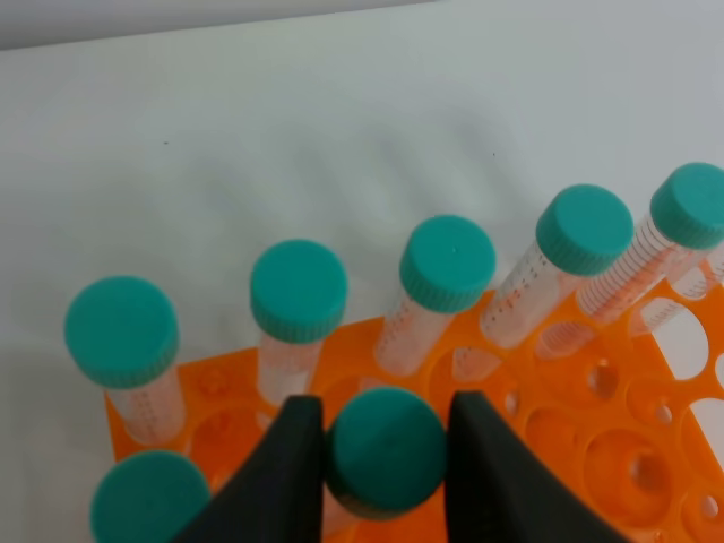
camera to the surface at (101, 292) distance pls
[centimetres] about 13.6 cm
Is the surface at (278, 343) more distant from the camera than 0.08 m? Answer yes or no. yes
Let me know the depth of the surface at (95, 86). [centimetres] about 31.4 cm
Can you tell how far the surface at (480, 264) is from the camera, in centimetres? about 15.3 cm
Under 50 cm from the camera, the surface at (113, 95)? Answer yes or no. yes
